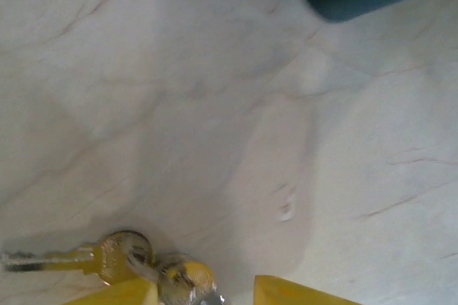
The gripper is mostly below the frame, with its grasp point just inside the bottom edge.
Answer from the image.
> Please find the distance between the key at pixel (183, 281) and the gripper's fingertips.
0.9cm
